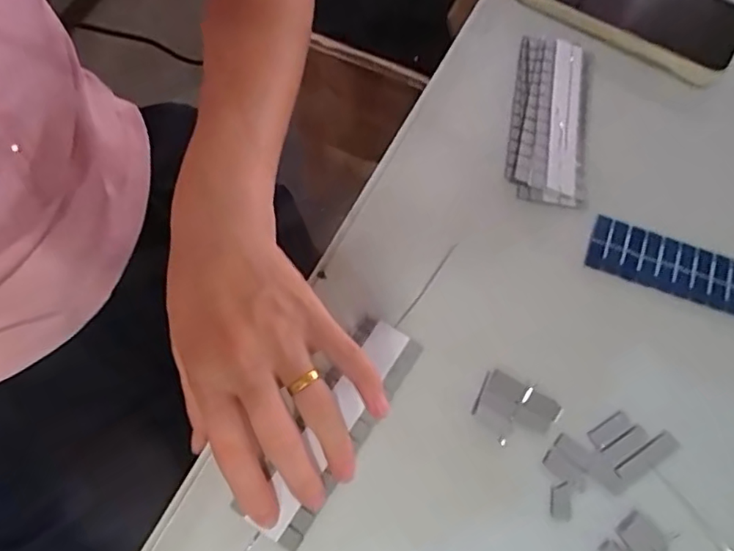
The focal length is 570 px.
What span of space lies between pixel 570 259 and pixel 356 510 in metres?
0.19

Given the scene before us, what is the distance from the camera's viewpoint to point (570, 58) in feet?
1.33

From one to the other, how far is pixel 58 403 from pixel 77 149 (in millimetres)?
189

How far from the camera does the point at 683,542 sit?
0.29 metres

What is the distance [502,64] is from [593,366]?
0.731 ft

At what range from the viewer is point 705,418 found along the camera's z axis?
1.024 feet

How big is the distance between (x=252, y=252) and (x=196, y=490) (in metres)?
0.12

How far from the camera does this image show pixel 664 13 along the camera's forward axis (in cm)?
49.3

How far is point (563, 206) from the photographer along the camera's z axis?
36.5 cm

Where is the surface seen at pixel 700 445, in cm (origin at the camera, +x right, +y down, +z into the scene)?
(17.8, 9.1, 30.9)

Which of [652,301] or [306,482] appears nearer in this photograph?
[306,482]

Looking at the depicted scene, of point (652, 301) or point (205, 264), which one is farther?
point (652, 301)

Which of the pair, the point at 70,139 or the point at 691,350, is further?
the point at 70,139

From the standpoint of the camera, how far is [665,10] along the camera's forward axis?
1.616 feet

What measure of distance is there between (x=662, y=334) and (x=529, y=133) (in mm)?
148

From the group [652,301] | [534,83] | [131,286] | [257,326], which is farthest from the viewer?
[131,286]

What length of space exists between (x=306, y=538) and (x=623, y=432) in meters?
0.18

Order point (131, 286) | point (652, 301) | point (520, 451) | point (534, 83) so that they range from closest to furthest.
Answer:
point (520, 451) → point (652, 301) → point (534, 83) → point (131, 286)

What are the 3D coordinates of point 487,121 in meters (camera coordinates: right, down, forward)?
(0.081, -0.103, 0.389)

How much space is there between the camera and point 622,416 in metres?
0.31

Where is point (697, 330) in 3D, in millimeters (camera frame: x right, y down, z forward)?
(189, 32, 333)

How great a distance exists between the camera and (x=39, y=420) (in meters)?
0.41

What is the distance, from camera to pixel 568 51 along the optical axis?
0.41m
